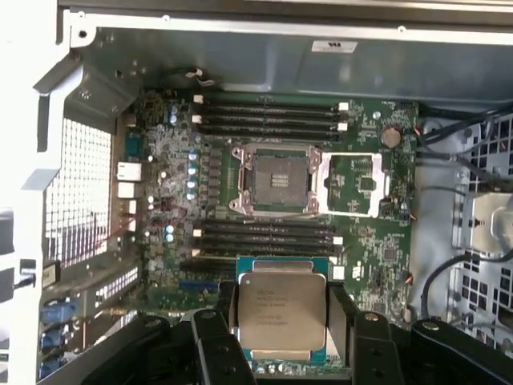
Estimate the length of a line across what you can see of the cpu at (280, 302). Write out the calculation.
Physical size ≈ 4.8 cm
Edge pixels: (278, 359), (282, 260)
Size in pixels = √((282 - 278)² + (359 - 260)²) = 99 px
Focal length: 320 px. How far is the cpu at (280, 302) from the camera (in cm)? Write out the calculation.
Distance = focal length · physical size / size in pixels = 320 · 4.8 / 99 = 15.5 cm
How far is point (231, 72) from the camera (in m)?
0.29
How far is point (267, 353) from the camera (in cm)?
15.5
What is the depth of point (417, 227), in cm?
35.2
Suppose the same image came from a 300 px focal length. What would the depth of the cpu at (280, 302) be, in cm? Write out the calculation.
Distance = focal length · physical size / size in pixels = 300 · 4.8 / 99 = 14.5 cm
